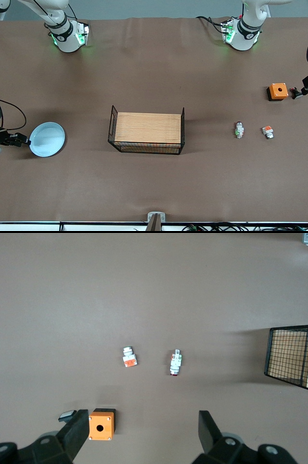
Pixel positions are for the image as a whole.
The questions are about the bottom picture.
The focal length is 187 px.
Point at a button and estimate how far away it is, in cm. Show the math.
Position in the image: (176, 363)
Edges: (174, 376), (177, 349)
Size in the image = √((177 − 174)² + (376 − 349)²) = 27 px
Actual size ≈ 8.4 cm
Distance from the camera = focal length × actual size ÷ size in the image = 187 × 8.4 ÷ 27 = 58.2 cm
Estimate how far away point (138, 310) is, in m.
0.604
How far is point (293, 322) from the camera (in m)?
0.603
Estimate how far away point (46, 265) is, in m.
0.593
